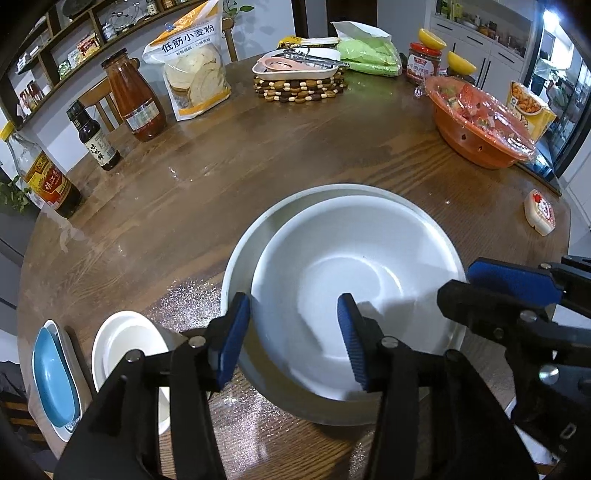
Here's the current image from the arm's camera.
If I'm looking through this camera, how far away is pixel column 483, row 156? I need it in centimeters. 19.2 cm.
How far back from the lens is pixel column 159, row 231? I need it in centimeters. 21.6 cm.
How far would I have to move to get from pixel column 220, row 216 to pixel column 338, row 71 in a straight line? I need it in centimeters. 31.4 cm.
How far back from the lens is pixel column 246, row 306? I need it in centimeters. 11.0 cm.
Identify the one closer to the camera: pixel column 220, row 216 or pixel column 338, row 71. Pixel column 220, row 216.
